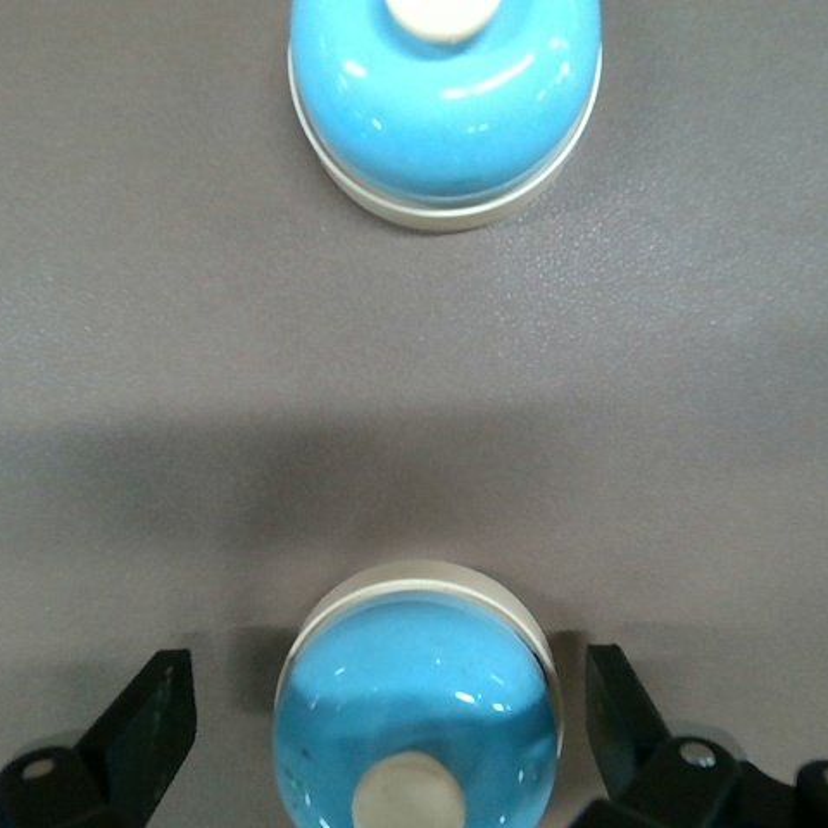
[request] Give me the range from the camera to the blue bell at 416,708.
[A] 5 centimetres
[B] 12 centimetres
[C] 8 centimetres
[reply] B
